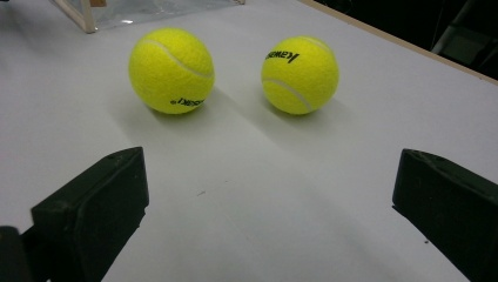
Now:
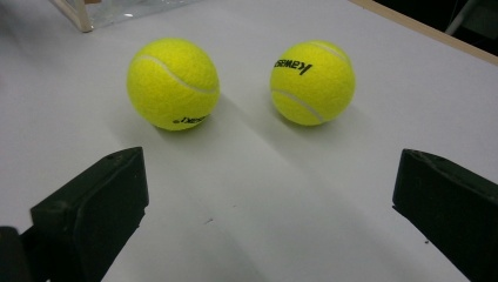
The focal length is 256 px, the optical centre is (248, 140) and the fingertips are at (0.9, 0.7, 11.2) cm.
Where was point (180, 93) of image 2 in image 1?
[178, 74]
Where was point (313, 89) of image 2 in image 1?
[300, 76]
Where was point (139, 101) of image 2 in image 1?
[139, 81]
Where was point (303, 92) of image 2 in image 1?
[291, 78]
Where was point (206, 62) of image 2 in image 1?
[202, 50]
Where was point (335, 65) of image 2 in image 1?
[320, 54]
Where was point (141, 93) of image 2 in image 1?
[142, 73]
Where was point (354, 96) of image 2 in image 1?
[338, 87]
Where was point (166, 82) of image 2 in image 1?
[165, 63]
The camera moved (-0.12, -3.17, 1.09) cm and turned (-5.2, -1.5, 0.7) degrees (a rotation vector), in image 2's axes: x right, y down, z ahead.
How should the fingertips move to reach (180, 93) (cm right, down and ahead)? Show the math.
Match in image 1: (178, 74)
Lens distortion: small
With the camera's turn undone = (178, 74) rotated by (5.2, 1.5, -0.7) degrees = (182, 50)
Disparity in y = 50 - 93 = -43 px
Pixels from centre = 50 - 140 = -90 px
Depth = (focal length * move down - pixels from centre * move ahead) / disparity = (256 * (-3.17) - (-90) * 1.09) / (-43) = (-811.52 - (-98.1)) / (-43) = -713.42 / (-43) = 16.6 cm
Right of the camera = (x - centre x) * depth / focal length = (180 - 248) * 16.6 / 256 = -4.4 cm
Down from the camera = (y - centre y) * depth / focal length = (93 - 140) * 16.6 / 256 = -3.0 cm
Offset = (right, down, depth) - fingertips = (-4.4, -3.0, 16.6) - (0.9, 0.7, 11.2) = (-5.3, -3.7, 5.4) cm
Is that point where the fingertips would close? no
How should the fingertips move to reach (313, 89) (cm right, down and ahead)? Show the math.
Match in image 1: (300, 76)
Lens distortion: small
With the camera's turn undone = (300, 76) rotated by (5.2, 1.5, -0.7) degrees = (308, 50)
Disparity in y = 50 - 89 = -39 px
Pixels from centre = 50 - 140 = -90 px
Depth = (focal length * move down - pixels from centre * move ahead) / disparity = (256 * (-3.17) - (-90) * 1.09) / (-39) = (-811.52 - (-98.1)) / (-39) = -713.42 / (-39) = 18.3 cm
Right of the camera = (x - centre x) * depth / focal length = (313 - 248) * 18.3 / 256 = 4.6 cm
Down from the camera = (y - centre y) * depth / focal length = (89 - 140) * 18.3 / 256 = -3.6 cm
Offset = (right, down, depth) - fingertips = (4.6, -3.6, 18.3) - (0.9, 0.7, 11.2) = (3.7, -4.3, 7.1) cm
Is that point where the fingertips would close? no
